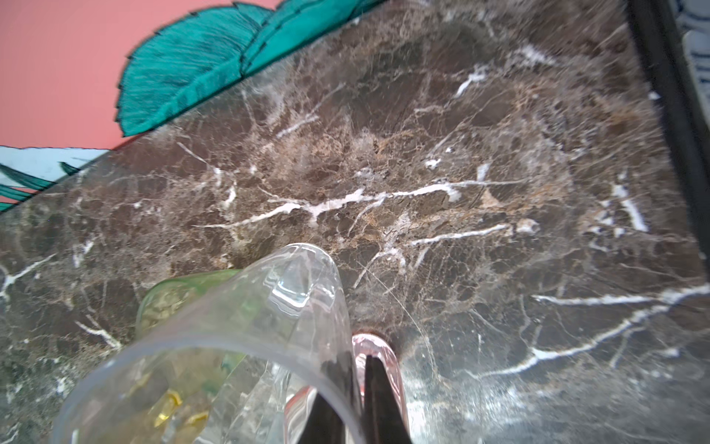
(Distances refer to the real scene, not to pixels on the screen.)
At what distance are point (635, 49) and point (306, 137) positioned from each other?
27.0 centimetres

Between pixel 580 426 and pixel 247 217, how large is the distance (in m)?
0.351

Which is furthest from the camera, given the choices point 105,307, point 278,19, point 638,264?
point 105,307

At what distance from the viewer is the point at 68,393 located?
13.51 inches

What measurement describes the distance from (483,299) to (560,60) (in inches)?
7.54

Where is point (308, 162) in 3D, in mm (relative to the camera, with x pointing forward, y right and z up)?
(249, -43, 63)

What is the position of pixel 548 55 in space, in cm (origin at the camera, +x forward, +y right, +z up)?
(20.0, 15.8, 13.1)

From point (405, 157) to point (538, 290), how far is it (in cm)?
15.5

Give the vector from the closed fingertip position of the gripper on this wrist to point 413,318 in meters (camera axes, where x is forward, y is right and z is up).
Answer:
(0.140, 0.059, -0.028)

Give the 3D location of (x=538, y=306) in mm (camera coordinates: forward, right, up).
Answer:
(211, 158, -60)

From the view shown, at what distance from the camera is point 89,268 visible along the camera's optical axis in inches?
12.67

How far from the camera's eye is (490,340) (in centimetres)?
22.1

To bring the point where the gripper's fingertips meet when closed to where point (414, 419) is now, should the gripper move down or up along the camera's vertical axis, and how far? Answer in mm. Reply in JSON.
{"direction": "down", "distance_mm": 119}

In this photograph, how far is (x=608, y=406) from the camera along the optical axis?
0.668ft

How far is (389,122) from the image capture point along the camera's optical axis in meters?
0.230

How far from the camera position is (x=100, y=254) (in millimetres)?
317

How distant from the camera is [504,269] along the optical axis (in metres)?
0.216

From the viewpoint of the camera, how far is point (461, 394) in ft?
0.750

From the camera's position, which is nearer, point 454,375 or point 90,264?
point 454,375

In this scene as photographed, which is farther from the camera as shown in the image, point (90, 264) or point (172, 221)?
point (90, 264)

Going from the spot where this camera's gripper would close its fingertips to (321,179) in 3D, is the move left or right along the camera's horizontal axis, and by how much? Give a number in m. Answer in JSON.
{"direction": "left", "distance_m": 0.029}

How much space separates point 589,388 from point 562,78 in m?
0.237

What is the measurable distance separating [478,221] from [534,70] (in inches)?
4.77

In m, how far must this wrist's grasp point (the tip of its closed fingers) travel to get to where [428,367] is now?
0.173

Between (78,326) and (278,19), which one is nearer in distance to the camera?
(278,19)

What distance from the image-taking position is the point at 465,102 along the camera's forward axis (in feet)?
0.706

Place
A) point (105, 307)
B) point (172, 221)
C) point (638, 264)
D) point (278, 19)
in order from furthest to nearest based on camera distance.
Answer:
point (105, 307) > point (172, 221) > point (278, 19) > point (638, 264)
